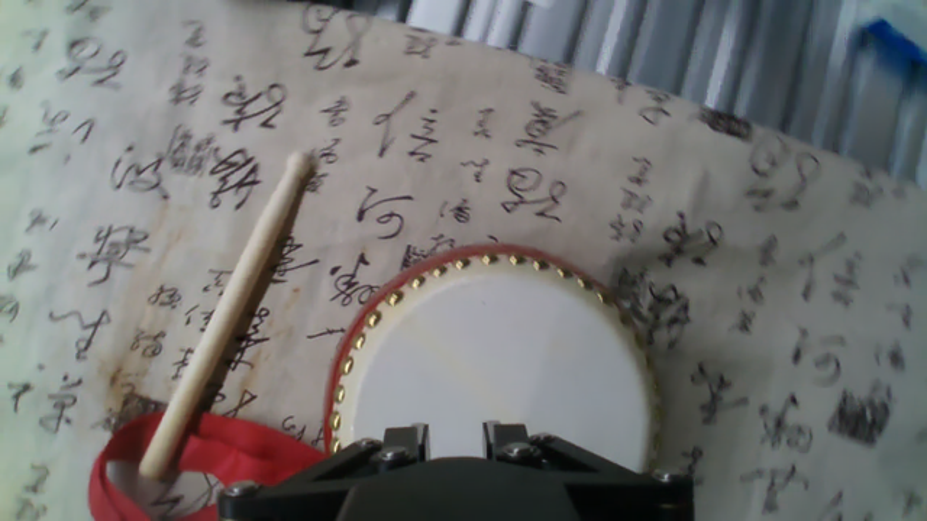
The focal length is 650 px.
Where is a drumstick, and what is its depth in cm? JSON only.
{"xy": [300, 165], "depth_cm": 43.1}
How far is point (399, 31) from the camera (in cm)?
42.9
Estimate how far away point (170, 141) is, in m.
0.434
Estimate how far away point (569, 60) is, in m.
0.459
